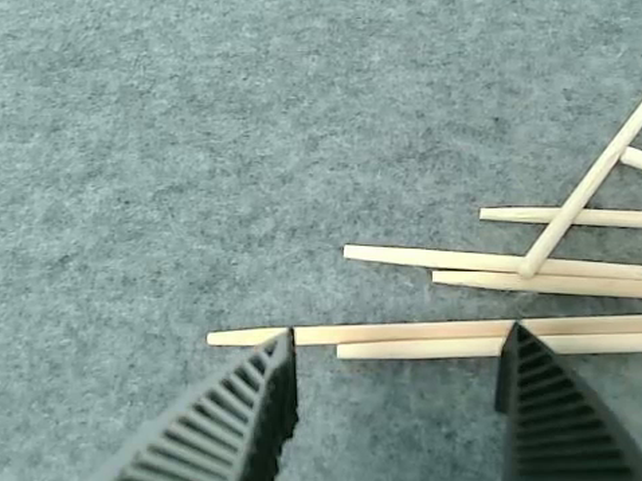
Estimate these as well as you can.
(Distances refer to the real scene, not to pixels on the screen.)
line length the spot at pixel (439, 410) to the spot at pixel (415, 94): 121 mm
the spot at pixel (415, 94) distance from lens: 234 mm
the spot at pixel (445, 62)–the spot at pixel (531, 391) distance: 168 mm
